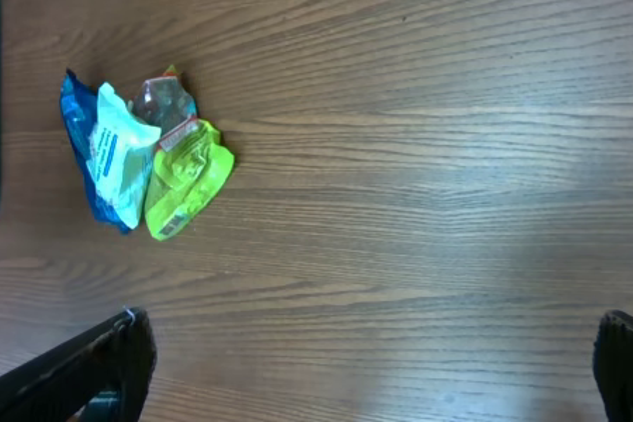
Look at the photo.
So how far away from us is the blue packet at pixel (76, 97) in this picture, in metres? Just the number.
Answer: 0.504
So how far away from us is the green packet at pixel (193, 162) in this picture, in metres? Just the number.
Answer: 0.460
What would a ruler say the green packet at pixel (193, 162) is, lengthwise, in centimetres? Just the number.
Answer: 11.0
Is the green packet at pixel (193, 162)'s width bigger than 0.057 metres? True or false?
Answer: true
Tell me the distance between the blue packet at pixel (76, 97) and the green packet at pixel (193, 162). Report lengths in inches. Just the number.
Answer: 6.8
